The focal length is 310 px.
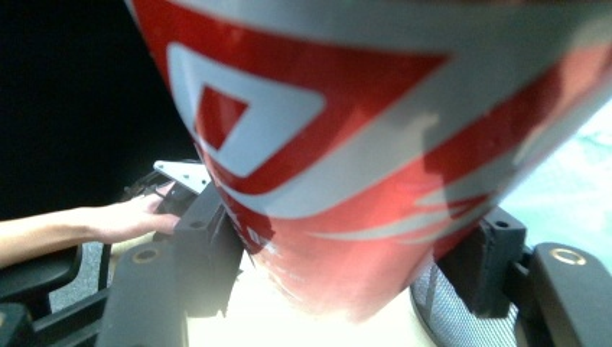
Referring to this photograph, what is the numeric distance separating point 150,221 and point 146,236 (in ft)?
0.178

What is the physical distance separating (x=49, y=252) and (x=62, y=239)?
1.33 inches

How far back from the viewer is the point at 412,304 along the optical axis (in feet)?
1.117

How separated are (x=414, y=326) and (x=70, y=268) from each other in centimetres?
41.0

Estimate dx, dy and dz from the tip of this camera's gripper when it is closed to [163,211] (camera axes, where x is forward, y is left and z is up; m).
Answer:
(0.252, 0.174, -0.038)

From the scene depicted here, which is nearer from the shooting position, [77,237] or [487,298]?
[487,298]

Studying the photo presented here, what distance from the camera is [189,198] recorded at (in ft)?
1.178

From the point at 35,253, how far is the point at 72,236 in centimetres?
5.3

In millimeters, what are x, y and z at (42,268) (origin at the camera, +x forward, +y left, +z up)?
(377, 318, -115)

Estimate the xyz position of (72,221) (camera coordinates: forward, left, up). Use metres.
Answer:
(0.369, 0.276, -0.058)

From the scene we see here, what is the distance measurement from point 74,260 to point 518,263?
0.475m

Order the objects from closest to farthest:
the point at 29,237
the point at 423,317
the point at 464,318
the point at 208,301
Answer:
the point at 208,301
the point at 464,318
the point at 423,317
the point at 29,237

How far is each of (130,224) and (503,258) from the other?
38.6 centimetres

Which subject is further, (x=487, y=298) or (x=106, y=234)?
(x=106, y=234)

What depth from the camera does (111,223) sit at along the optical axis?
36.8 centimetres

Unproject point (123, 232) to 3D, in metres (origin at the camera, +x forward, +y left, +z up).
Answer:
(0.366, 0.213, -0.069)

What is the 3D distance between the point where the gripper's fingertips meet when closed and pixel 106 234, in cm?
36.1

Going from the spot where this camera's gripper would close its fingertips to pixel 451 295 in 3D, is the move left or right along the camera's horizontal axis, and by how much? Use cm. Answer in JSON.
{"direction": "right", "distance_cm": 11.5}

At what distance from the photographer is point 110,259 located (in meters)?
0.436

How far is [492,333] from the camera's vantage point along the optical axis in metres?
0.239

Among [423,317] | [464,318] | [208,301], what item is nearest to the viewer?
[208,301]

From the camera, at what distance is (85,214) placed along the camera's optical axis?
14.74 inches

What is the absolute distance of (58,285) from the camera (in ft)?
1.230

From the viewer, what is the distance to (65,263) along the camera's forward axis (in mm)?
385

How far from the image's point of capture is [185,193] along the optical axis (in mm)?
354

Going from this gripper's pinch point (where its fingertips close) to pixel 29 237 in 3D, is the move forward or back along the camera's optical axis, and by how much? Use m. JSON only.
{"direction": "forward", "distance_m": 0.251}

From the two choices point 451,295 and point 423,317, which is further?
point 423,317
